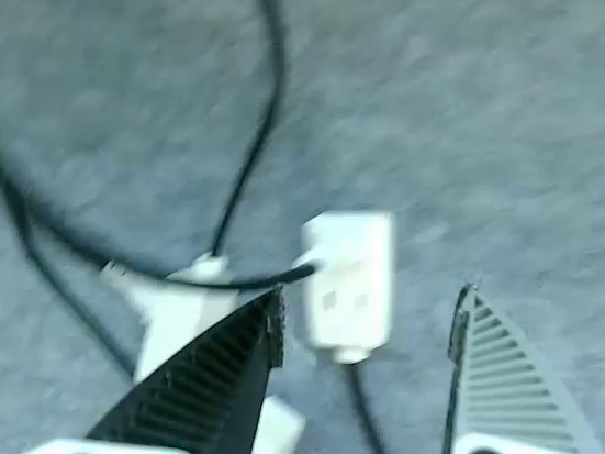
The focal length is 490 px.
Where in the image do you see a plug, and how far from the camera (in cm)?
(170, 308), 20.0 cm

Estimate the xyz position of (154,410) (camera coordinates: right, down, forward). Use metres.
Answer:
(-0.026, 0.032, 0.088)

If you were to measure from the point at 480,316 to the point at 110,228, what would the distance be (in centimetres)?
19.4

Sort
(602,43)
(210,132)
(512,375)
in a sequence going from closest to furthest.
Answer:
(512,375)
(602,43)
(210,132)

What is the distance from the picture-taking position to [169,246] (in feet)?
0.788

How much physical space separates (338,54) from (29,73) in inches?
6.45

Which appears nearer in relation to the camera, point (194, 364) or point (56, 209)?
point (194, 364)

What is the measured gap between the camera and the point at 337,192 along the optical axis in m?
0.215

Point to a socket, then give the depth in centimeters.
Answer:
(348, 286), 19.8 centimeters

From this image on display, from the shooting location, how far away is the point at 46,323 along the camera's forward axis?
26.1 cm

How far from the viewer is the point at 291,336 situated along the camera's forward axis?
0.737 ft

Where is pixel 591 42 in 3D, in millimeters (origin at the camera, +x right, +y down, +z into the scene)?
(105, -67, 181)

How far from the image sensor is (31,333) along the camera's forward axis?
26.4 cm

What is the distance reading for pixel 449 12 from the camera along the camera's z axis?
0.195 metres

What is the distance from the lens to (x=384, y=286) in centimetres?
19.6

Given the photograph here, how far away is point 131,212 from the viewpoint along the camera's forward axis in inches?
9.68

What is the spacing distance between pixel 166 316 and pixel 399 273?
3.83 inches

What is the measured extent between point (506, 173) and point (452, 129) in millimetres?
27

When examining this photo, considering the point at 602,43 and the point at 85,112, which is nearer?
the point at 602,43
